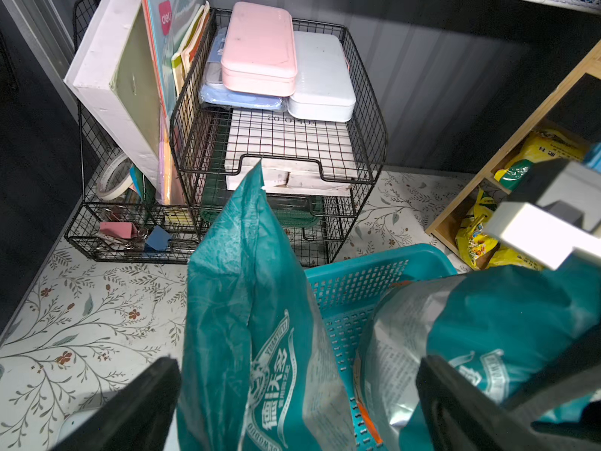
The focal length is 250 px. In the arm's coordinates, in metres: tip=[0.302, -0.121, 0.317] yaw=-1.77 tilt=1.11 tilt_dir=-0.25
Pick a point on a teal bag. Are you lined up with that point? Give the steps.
Teal bag: at (264, 395)
Spot straight below the gripper: (282, 389)
Offset right in the picture ≈ -0.011 m
Offset up in the picture ≈ -0.003 m
Picture right, in the arm's axes = (cos(yaw), sin(yaw)) = (cos(-1.77), sin(-1.77)) = (-0.198, -0.980)
Picture up, in the arm's axes = (-sin(yaw), cos(yaw)) = (0.980, -0.198)
Move = offset right × picture right + offset up × picture up = -0.011 × (-0.198, -0.980) + (-0.003) × (0.980, -0.198) = (-0.001, 0.011) m
Goal = tip + move = (0.302, -0.121) + (-0.001, 0.011) = (0.301, -0.110) m
Distance to move = √((-0.001)² + 0.011²) = 0.011 m
Lined up (within 0.02 m)? 0.011 < 0.02, so yes
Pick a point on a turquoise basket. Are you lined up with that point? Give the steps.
Turquoise basket: at (349, 284)
Spot straight below the gripper: (282, 389)
Offset right in the picture ≈ 0.108 m
Offset up in the picture ≈ 0.144 m
Picture right, in the arm's axes = (cos(yaw), sin(yaw)) = (cos(-1.77), sin(-1.77)) = (-0.198, -0.980)
Picture up, in the arm's axes = (-sin(yaw), cos(yaw)) = (0.980, -0.198)
Move = offset right × picture right + offset up × picture up = 0.108 × (-0.198, -0.980) + 0.144 × (0.980, -0.198) = (0.120, -0.134) m
Goal = tip + move = (0.302, -0.121) + (0.120, -0.134) = (0.422, -0.255) m
Distance to move = √(0.120² + (-0.134)²) = 0.180 m
Lined up (within 0.02 m)? 0.180 ≥ 0.02, so no
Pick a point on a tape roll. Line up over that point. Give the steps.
Tape roll: at (121, 185)
Spot straight below the gripper: (282, 389)
Offset right in the picture ≈ -0.244 m
Offset up in the picture ≈ 0.258 m
Picture right, in the arm's axes = (cos(yaw), sin(yaw)) = (cos(-1.77), sin(-1.77)) = (-0.198, -0.980)
Picture up, in the arm's axes = (-sin(yaw), cos(yaw)) = (0.980, -0.198)
Move = offset right × picture right + offset up × picture up = -0.244 × (-0.198, -0.980) + 0.258 × (0.980, -0.198) = (0.301, 0.188) m
Goal = tip + move = (0.302, -0.121) + (0.301, 0.188) = (0.603, 0.067) m
Distance to move = √(0.301² + 0.188²) = 0.355 m
Lined up already (within 0.02 m)? 0.355 ≥ 0.02, so no
